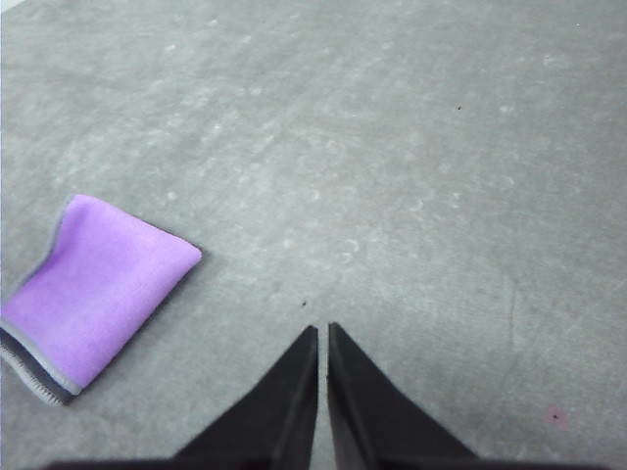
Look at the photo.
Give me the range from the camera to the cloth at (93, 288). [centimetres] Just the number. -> 32.3
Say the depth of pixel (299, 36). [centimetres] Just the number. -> 54.8
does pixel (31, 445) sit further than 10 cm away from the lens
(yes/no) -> yes
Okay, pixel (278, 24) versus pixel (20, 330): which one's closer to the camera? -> pixel (20, 330)
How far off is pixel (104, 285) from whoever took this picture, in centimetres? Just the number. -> 32.1
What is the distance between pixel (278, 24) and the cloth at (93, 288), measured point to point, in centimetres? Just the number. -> 41.6
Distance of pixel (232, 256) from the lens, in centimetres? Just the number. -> 34.0
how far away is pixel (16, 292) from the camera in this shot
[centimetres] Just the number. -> 34.7
